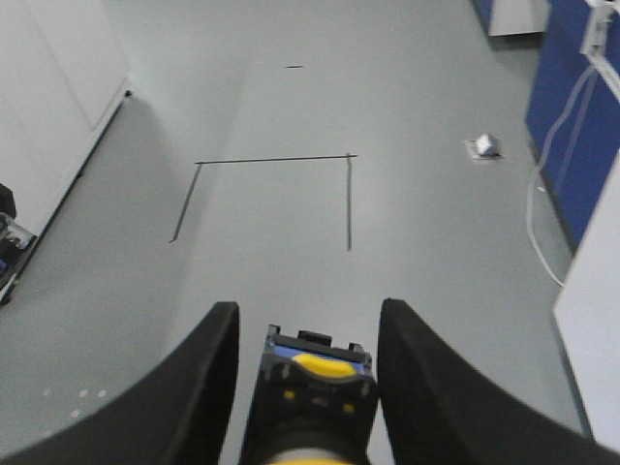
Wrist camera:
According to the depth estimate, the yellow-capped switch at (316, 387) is 0.11 m from the camera.
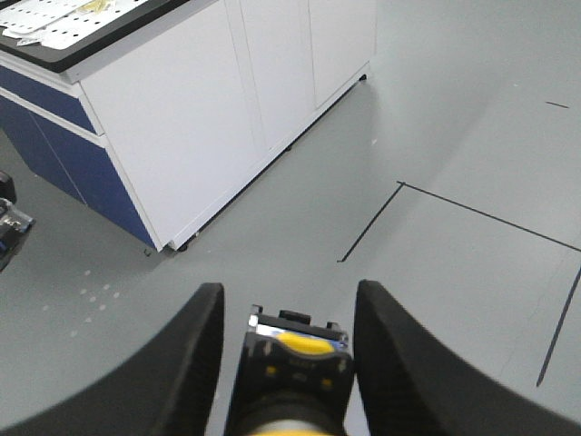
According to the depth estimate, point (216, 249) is 1.55 m from the camera.
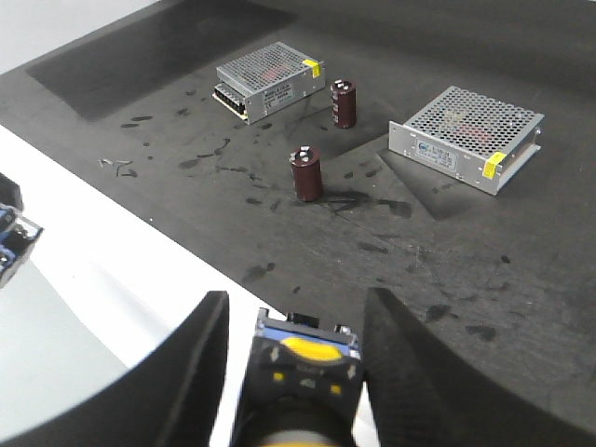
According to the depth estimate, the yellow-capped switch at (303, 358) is 0.11 m from the camera.
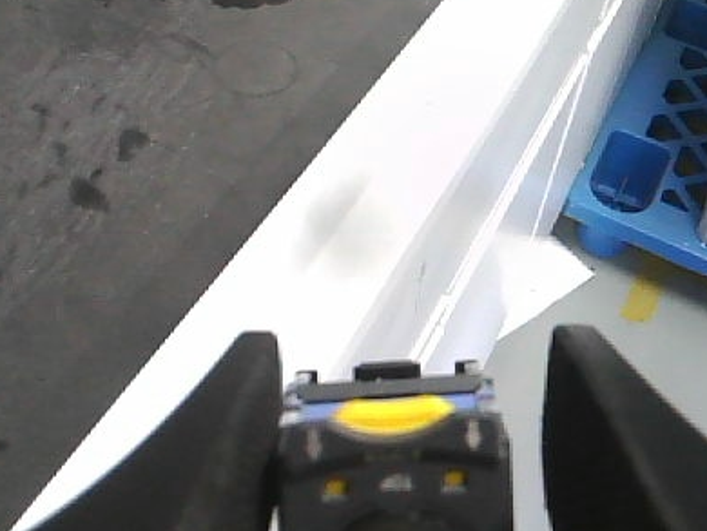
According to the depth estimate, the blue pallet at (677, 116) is 1.34 m from the camera.
